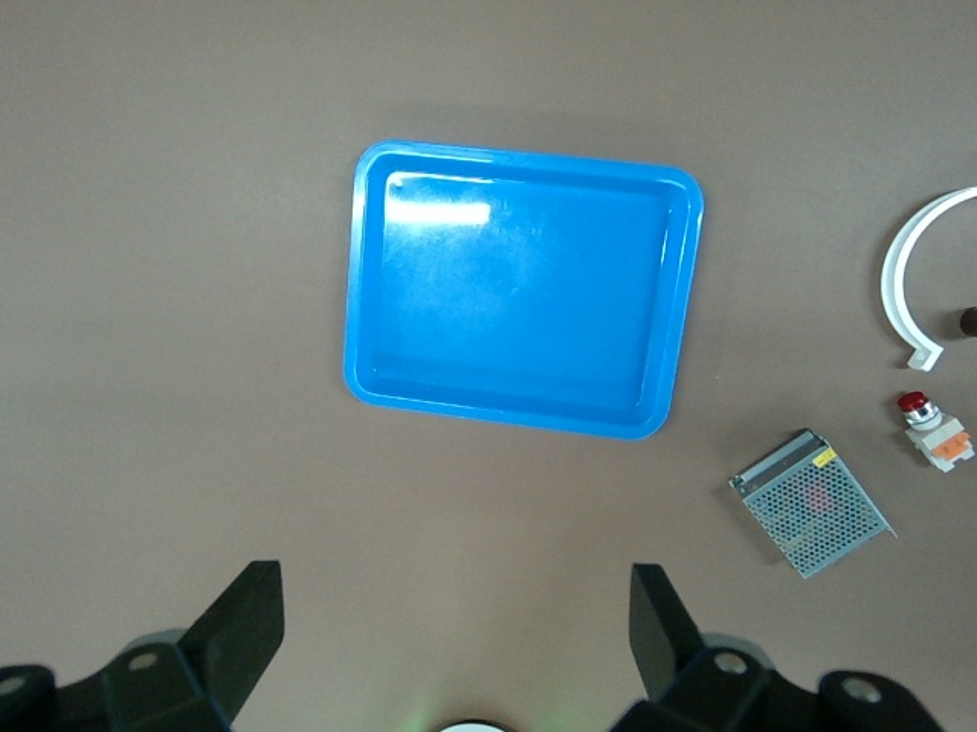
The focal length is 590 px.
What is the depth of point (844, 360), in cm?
59.4
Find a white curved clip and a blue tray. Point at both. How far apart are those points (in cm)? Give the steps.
White curved clip: at (927, 349), depth: about 56.4 cm
Blue tray: at (521, 281), depth: about 60.7 cm
Offset in the image plane: about 39.6 cm
Depth offset = 60.7 - 56.4 = 4.3 cm
Total distance = sqrt(offset in the image plane^2 + depth offset^2) = sqrt(39.6^2 + 4.3^2) = 39.8 cm
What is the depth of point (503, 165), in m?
0.559
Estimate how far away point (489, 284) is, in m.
0.611
